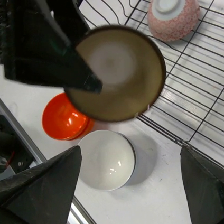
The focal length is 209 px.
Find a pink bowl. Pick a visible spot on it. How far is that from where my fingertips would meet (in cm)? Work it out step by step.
Where the fingertips would meet: at (129, 151), depth ~ 14.9 cm
Pink bowl: at (175, 21), depth ~ 41.8 cm
Forward = object depth - fingertip depth = 41.8 - 14.9 = 26.9 cm
Right of the fingertips ~ 8.3 cm
Down from the fingertips ~ -22.9 cm
Straight-line distance = sqrt(forward**2 + right**2 + down**2) = sqrt(26.9**2 + 8.3**2 + (-22.9)**2) = 36.3 cm
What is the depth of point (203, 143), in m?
0.421
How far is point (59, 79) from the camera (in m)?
0.202
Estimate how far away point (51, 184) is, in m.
0.101
